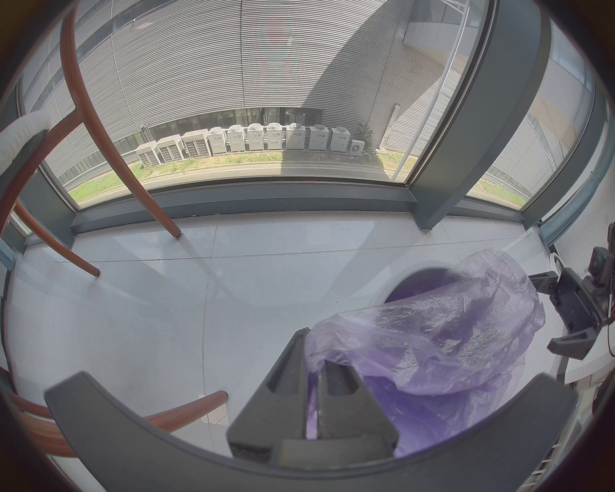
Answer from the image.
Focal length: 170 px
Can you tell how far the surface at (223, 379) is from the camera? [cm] 25.4 centimeters
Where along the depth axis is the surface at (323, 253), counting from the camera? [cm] 41.9 centimeters
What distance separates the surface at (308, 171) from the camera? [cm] 47.4 centimeters
